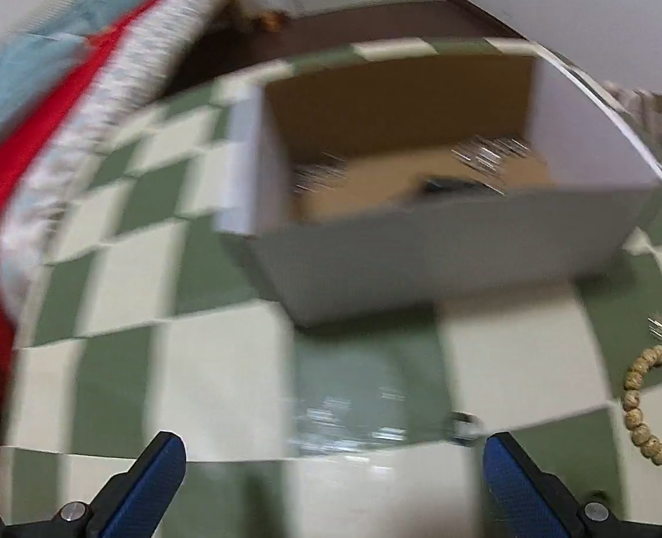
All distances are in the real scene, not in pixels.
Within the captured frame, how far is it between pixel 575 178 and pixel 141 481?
0.797 feet

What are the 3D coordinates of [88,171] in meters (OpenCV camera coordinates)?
(-0.265, -0.119, 0.328)

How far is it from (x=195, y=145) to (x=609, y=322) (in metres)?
0.326

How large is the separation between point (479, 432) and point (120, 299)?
22.2 centimetres

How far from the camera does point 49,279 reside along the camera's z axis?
0.243 m

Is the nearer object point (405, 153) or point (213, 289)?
point (213, 289)

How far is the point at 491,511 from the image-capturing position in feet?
0.362

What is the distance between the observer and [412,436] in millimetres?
135

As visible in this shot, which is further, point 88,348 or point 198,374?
point 88,348

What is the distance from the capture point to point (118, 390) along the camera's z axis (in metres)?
0.172

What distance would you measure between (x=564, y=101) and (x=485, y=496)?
0.209 metres

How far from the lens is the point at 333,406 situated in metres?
0.149

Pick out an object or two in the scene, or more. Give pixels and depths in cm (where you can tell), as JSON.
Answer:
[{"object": "checkered table", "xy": [223, 376], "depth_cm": 16.6}, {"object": "cardboard box", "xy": [447, 258], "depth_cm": 13.8}, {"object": "small dark ring", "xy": [459, 425]}, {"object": "bead bracelet", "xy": [648, 417]}]

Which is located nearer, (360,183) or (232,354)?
(232,354)

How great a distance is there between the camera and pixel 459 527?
4.31 inches

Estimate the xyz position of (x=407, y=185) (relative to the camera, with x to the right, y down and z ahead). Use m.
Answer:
(0.045, -0.051, 0.212)

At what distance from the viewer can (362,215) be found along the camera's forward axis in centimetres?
11.4

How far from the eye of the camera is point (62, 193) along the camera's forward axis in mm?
345
